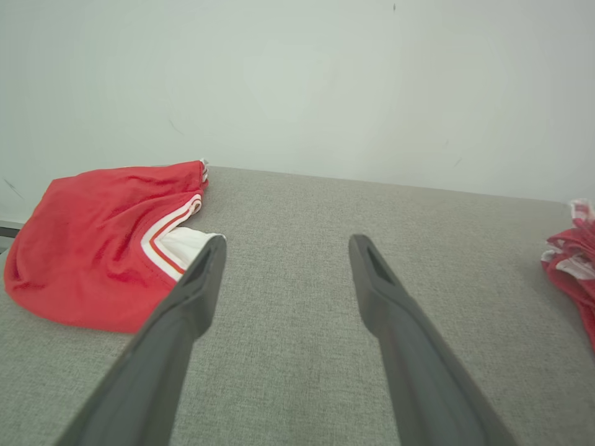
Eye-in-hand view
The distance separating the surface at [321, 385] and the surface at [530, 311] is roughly 19.0 cm.
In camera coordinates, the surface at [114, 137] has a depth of 65.7 cm.
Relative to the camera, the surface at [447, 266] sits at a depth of 29.0 cm.
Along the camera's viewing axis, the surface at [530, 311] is 25.0 cm out.
